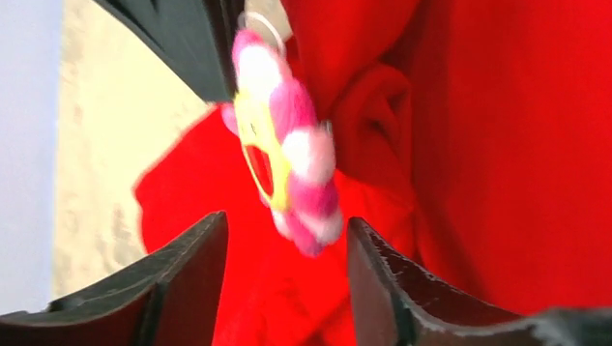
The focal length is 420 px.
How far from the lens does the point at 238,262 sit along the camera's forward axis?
0.29m

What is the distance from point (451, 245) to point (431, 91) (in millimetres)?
73

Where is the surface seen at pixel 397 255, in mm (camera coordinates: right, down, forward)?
(23, 20, 104)

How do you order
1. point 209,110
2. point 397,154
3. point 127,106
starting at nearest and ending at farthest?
point 397,154 < point 209,110 < point 127,106

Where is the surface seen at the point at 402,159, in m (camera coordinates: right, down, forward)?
(0.046, -0.006, 0.197)

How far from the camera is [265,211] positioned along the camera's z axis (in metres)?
0.27

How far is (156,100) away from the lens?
375 millimetres

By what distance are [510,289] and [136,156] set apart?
0.34m

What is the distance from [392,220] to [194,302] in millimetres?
115

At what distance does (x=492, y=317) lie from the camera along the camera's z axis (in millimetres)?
65

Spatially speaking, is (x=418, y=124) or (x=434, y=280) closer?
(x=434, y=280)

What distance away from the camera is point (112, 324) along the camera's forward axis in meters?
0.06

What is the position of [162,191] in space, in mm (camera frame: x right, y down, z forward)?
(-122, 16, 356)

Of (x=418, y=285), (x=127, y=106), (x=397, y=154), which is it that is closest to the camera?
(x=418, y=285)

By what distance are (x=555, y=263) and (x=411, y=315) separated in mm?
130

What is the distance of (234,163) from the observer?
29.4cm

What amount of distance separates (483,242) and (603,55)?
3.43 inches

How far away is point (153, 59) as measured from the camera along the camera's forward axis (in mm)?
380

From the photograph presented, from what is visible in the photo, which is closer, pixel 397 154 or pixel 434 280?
pixel 434 280

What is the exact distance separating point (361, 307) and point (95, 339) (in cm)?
6.8

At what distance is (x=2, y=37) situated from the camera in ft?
1.62

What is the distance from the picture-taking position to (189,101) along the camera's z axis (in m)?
0.34

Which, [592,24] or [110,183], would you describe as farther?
[110,183]
